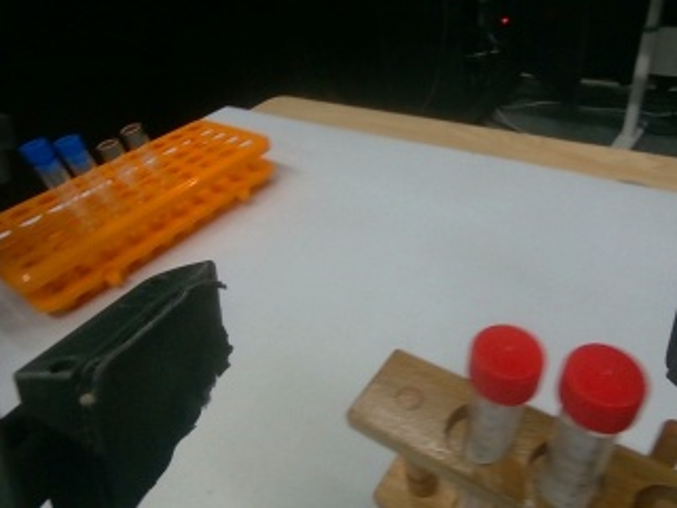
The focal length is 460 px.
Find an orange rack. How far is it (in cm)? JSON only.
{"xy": [62, 246], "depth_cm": 34.6}
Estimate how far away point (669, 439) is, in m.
0.16
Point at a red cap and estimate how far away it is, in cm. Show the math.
Position in the image: (504, 354)
Endpoints: (470, 354), (541, 375)
Apparent size = sqrt((541 - 470)^2 + (375 - 354)^2) = 74 px
Actual size: about 1.9 cm
Distance from the camera = focal length * actual size / apparent size = 460 * 1.9 / 74 = 11.8 cm
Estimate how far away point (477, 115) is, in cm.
184.4
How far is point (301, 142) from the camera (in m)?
0.54
